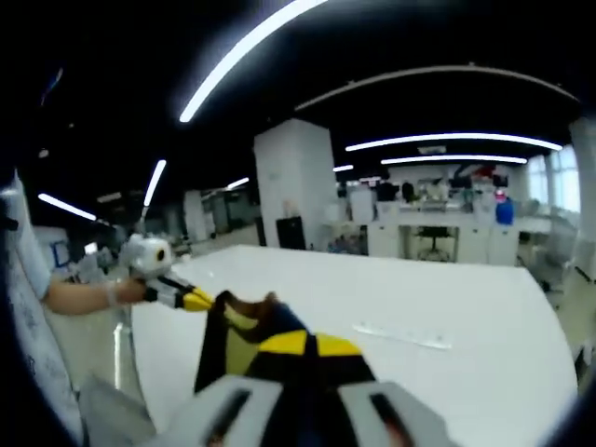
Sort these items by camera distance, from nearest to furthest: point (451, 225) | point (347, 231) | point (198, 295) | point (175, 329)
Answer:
point (198, 295), point (175, 329), point (451, 225), point (347, 231)

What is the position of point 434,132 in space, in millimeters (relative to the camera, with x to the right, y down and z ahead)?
(3049, -2597, 3414)

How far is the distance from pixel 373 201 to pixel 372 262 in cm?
162.9

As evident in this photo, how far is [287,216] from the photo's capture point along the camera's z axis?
3.048 metres

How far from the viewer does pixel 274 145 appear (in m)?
2.919

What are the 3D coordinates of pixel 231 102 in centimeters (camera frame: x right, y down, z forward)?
(-115.5, -210.5, 226.4)

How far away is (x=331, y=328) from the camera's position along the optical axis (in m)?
0.535

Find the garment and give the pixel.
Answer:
(237, 331)

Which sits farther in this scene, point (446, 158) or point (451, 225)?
point (446, 158)

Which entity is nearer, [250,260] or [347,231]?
[250,260]

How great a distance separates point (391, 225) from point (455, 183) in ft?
14.503

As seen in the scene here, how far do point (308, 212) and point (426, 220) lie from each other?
1.712 meters

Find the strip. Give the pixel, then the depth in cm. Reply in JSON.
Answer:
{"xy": [405, 336], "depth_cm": 43.1}

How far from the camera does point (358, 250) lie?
2884 mm

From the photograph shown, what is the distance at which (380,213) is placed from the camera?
2.376 m

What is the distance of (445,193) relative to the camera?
451.3 cm

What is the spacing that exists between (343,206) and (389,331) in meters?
2.399

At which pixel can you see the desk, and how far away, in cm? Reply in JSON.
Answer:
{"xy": [466, 317], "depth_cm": 41.7}

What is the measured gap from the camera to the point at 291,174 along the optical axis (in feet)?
9.322

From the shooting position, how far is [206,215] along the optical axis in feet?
18.009
